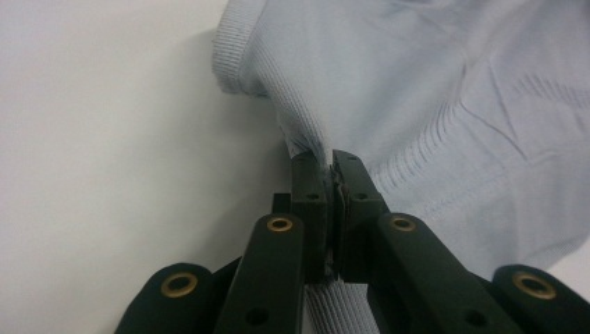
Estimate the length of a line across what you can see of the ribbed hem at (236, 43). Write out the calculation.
True size ≈ 1.4 cm
Opposite edges: (216, 38), (247, 46)
Size in the image = √((247 − 216)² + (46 − 38)²) = 32 px
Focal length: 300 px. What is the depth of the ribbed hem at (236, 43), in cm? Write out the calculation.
Depth = focal length × true size / size in the image = 300 × 1.4 / 32 = 13.1 cm
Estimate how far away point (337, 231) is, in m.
0.088
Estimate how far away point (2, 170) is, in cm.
15.0
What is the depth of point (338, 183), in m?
0.094
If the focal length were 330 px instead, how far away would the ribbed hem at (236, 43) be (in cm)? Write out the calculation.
Depth = focal length × true size / size in the image = 330 × 1.4 / 32 = 14.4 cm
